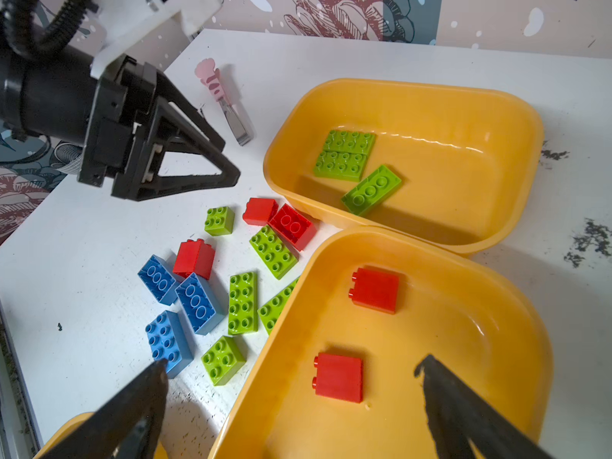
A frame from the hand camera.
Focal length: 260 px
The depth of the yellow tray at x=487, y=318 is 0.212 m.
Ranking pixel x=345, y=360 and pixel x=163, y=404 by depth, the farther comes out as pixel x=345, y=360.
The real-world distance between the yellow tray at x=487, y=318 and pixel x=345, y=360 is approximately 0.119 m.
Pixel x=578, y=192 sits 0.252 m from the camera.
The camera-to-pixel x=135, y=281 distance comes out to 0.365 m.
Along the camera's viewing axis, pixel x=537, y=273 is 0.234 m out.
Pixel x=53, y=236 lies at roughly 0.474 m from the camera.
